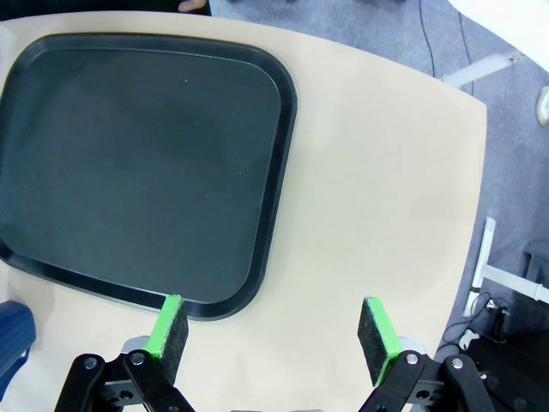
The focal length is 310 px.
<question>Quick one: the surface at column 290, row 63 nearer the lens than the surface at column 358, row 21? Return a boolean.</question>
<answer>true</answer>
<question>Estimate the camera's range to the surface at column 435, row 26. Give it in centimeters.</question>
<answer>The range from the camera to the surface at column 435, row 26 is 118.5 cm.</answer>
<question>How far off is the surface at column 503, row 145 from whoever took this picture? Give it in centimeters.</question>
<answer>The estimated depth of the surface at column 503, row 145 from the camera is 128.6 cm.</answer>
